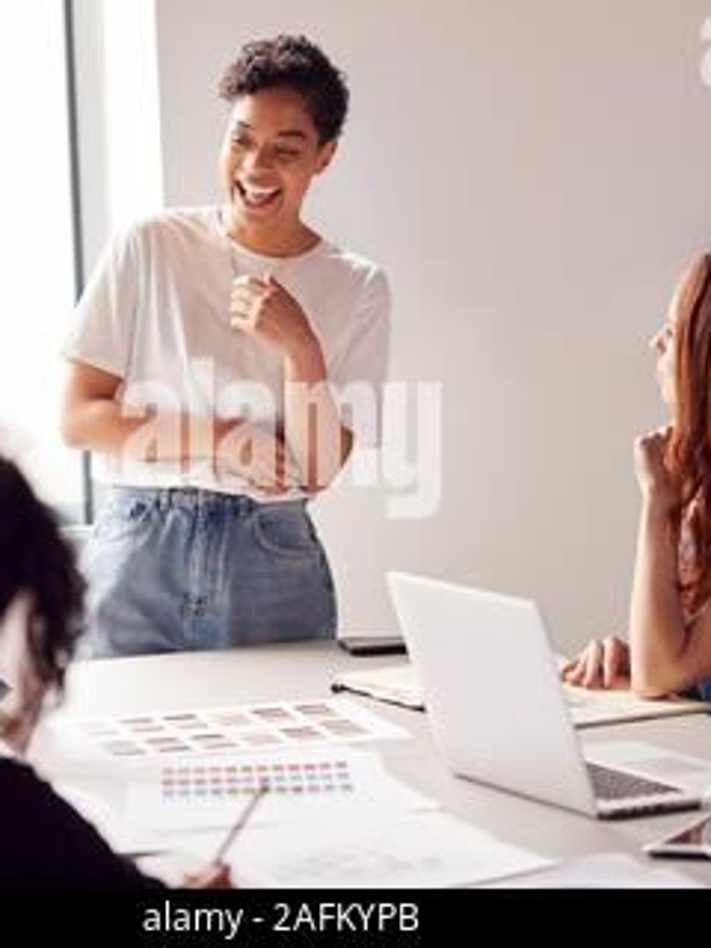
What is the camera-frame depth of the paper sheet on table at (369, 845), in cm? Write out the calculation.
Opposite edges: (226, 861), (552, 861)
Physical size parallel to the image plane ≈ 31.8 cm
Size in the image = 552 - 226 = 326 px
Focal length ≈ 1910 px
Depth = focal length · physical size / size in the image = 1910 · 31.8 / 326 = 186.3 cm
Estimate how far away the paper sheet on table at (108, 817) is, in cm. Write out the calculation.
Opposite edges: (54, 784), (154, 857)
Physical size parallel to the image plane ≈ 12.7 cm
Size in the image = √((154 - 54)² + (857 - 784)²) = 124 px
Depth = focal length · physical size / size in the image = 1910 · 12.7 / 124 = 195.6 cm
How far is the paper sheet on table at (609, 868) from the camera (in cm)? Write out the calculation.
Opposite edges: (489, 883), (702, 883)
Physical size parallel to the image plane ≈ 19.8 cm
Size in the image = 702 - 489 = 213 px
Depth = focal length · physical size / size in the image = 1910 · 19.8 / 213 = 177.5 cm
